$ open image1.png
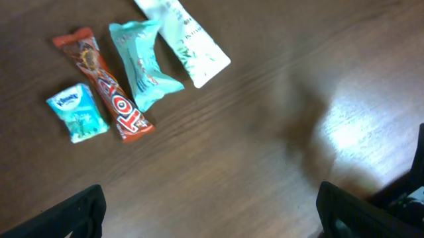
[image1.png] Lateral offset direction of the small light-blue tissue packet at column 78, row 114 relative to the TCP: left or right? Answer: Left.
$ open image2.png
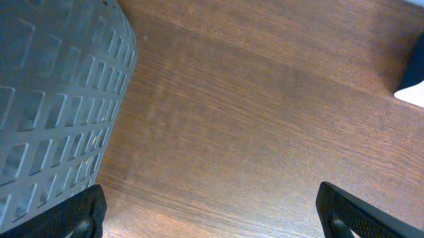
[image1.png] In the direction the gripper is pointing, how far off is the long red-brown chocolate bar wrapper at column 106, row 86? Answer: ~222 millimeters.
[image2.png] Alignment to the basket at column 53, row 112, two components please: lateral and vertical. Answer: Left 116 millimeters, up 8 millimeters.
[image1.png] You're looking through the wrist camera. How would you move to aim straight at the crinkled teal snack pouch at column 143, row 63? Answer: Left 89 millimeters, up 16 millimeters.
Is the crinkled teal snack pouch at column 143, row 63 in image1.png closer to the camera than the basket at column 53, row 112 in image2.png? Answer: Nope.
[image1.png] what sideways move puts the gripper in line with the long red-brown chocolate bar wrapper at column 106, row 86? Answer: Left 152 millimeters.
